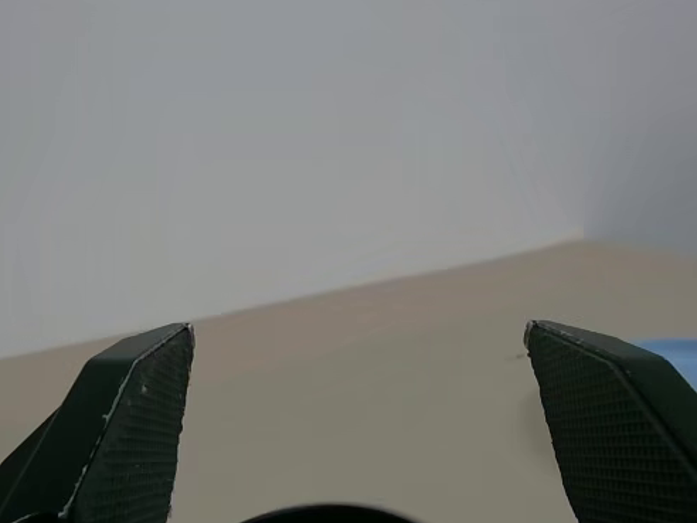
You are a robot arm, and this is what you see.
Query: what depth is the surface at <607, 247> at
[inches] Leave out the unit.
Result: 36.1
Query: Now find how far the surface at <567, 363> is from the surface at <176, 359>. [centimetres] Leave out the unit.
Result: 6.3
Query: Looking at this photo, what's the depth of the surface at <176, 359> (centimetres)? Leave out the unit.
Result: 9.1
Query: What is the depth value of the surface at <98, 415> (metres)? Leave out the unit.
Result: 0.063
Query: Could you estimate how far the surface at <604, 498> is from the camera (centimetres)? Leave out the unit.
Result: 7.8
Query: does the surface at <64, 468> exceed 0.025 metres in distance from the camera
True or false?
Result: True
